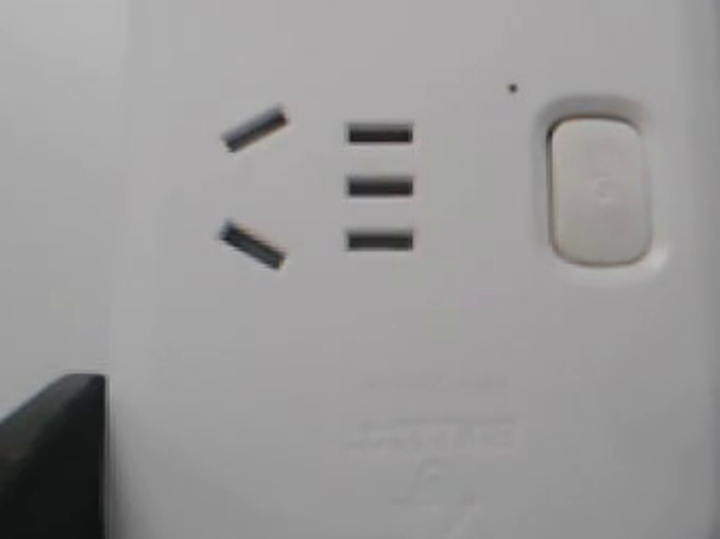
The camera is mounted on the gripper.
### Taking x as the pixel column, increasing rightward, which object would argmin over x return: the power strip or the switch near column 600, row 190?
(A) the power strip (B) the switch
(A) the power strip

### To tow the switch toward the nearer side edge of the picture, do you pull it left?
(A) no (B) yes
(A) no

